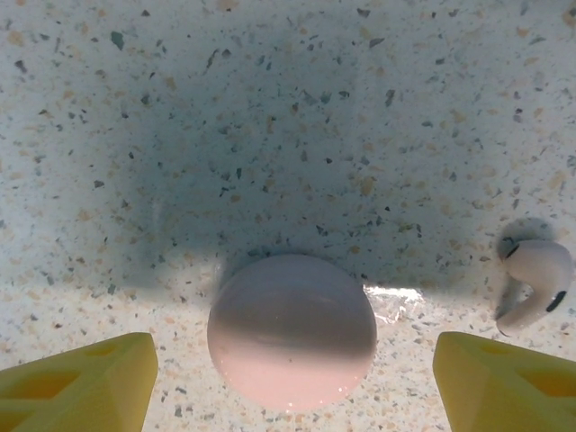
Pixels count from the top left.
Q1. displacement to the small round charging case at <292, 328>, fingertip origin, gripper axes
Roughly is fine. Don't use digits.
A1. zero millimetres left, four millimetres up and four millimetres forward

